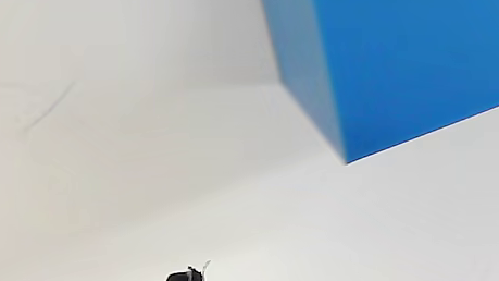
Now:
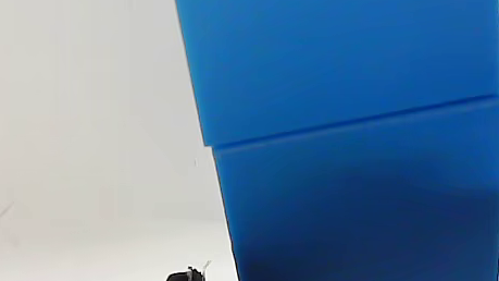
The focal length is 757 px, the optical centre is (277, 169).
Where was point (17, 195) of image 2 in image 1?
[72, 94]
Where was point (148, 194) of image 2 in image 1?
[203, 73]
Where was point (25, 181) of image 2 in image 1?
[80, 77]
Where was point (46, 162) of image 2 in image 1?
[100, 54]
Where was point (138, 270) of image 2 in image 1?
[200, 160]
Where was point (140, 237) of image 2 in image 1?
[199, 122]
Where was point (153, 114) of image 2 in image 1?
out of view
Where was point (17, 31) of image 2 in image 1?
out of view
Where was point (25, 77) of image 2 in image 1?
out of view
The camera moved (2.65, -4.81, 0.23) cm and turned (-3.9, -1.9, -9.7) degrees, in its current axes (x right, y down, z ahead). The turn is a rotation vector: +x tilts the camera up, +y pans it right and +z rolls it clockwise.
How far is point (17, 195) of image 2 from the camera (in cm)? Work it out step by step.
In image 1: (72, 94)
Lens distortion: too large to triangulate
Depth by eye ≈ 18.9 cm
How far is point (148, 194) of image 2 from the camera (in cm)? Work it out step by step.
In image 1: (203, 73)
Lens distortion: small
With the camera's turn undone = (203, 73) rotated by (3.9, 1.9, 9.7) degrees = (249, 12)
Shift in y = 12 − 194 = -182 px
Pixels from centre = 12 − 169 = -157 px
Depth = (focal length × move down − pixels from centre × move ahead) / shift = (757 × (-4.81) − (-157) × 0.23) / (-182) = (-3641.17 − (-36.11)) / (-182) = -3605.06 / (-182) = 19.8 cm
